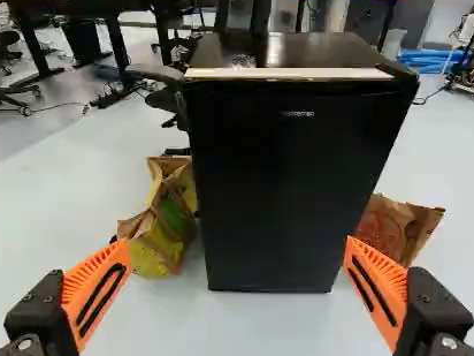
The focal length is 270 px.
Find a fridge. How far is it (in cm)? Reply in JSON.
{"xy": [298, 187], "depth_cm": 68.4}
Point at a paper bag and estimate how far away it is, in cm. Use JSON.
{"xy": [162, 230], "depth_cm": 104.2}
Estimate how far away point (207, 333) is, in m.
0.912
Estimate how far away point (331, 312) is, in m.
0.962
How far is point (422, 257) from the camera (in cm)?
112.9
